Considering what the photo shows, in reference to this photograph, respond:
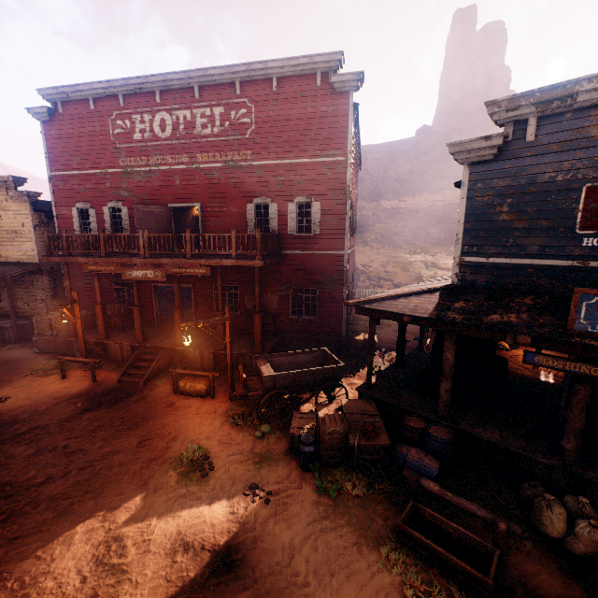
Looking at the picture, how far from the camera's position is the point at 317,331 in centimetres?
1457

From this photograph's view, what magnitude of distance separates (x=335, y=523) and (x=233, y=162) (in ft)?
45.8

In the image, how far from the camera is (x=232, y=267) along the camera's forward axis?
48.8 feet

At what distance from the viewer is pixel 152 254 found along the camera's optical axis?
1402 centimetres

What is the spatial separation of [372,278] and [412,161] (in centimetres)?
4535

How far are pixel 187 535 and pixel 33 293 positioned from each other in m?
18.7

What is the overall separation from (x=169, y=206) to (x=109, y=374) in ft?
26.9

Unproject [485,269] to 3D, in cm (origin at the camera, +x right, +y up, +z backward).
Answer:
(513, 81, -823)

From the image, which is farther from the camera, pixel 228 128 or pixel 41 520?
pixel 228 128

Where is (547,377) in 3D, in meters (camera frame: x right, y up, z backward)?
(8.40, -2.67, -10.12)

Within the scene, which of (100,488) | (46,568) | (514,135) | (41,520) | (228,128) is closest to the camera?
(46,568)

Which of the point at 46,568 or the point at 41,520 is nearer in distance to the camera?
the point at 46,568

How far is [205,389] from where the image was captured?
420 inches

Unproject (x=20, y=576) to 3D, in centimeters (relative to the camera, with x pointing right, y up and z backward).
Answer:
(-470, -468, -504)

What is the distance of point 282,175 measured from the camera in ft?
44.4

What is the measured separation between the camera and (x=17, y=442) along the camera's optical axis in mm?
8375

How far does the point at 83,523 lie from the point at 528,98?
1330 cm

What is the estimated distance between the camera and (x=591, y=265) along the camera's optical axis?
6.82 metres

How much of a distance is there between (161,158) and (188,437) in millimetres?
12881

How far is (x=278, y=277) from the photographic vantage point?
14453mm

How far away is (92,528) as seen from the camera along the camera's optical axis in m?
5.89

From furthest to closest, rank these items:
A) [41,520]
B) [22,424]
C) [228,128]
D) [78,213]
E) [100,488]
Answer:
1. [78,213]
2. [228,128]
3. [22,424]
4. [100,488]
5. [41,520]

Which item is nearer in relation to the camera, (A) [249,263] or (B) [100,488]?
(B) [100,488]
